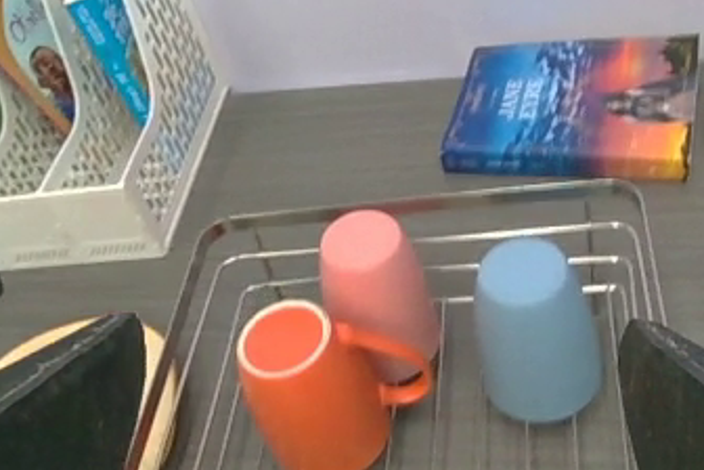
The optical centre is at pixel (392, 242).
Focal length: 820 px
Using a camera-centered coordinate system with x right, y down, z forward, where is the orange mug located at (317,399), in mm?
-43, 90, 471
